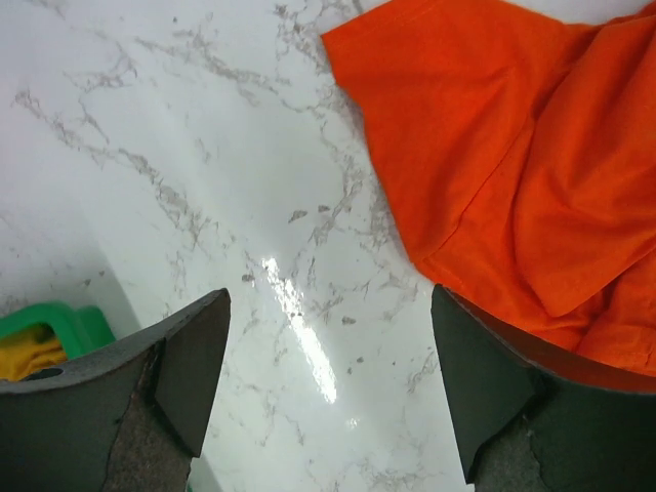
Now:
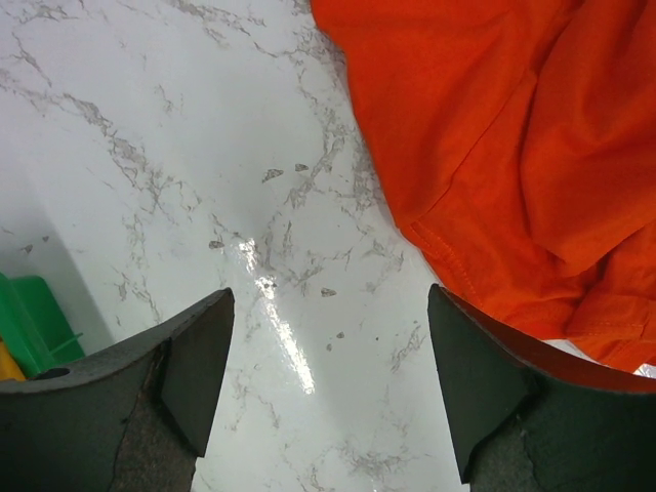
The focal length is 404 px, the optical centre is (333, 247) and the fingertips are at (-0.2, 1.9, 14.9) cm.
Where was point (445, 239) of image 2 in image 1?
[455, 272]
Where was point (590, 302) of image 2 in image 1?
[597, 331]
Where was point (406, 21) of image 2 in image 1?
[416, 76]
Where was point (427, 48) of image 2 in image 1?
[437, 100]
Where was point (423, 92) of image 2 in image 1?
[433, 140]
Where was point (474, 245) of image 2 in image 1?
[482, 278]
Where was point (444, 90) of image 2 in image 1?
[452, 137]
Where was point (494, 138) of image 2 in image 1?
[500, 180]
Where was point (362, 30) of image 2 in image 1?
[376, 86]
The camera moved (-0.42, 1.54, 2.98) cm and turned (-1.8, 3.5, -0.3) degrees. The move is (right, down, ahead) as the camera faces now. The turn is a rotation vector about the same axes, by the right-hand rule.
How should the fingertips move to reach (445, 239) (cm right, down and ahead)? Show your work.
In image 1: (455, 272)
Lens distortion: small
Without the rotation = (455, 272) rotated by (1.8, -3.5, 0.3) degrees = (428, 260)
Parallax in y = 260 - 239 = 21 px
Pixels from centre = 260 - 247 = 13 px
Depth = (focal length * move down - pixels from centre * move ahead) / parallax = (404 * 1.54 - 13 * 2.98) / 21 = (622.16 - 38.74) / 21 = 583.42 / 21 = 27.8 cm
Right of the camera = (x - centre x) * depth / focal length = (445 - 333) * 27.8 / 404 = 7.7 cm
Down from the camera = (y - centre y) * depth / focal length = (239 - 247) * 27.8 / 404 = -0.6 cm
From the fingertips = (right, down, depth) - fingertips = (7.7, -0.6, 27.8) - (-0.2, 1.9, 14.9) = (7.9, -2.5, 12.9) cm
Is that point where the fingertips would close? no
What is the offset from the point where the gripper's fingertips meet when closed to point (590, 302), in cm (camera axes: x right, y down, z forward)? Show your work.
In image 1: (597, 331)
Lens distortion: small
Without the rotation = (597, 331) rotated by (1.8, -3.5, 0.3) degrees = (561, 316)
Parallax in x = 561 - 590 = -29 px
Pixels from centre = 561 - 333 = 228 px
Depth = (focal length * move right - pixels from centre * move ahead) / parallax = (404 * (-0.42) - 228 * 2.98) / (-29) = (-169.68 - 679.44) / (-29) = -849.12 / (-29) = 29.3 cm
Right of the camera ≈ 18.9 cm
Down from the camera ≈ 4.1 cm
From the fingertips = (right, down, depth) - fingertips = (18.9, 4.1, 29.3) - (-0.2, 1.9, 14.9) = (19.1, 2.2, 14.4) cm
Is that point where the fingertips would close? no
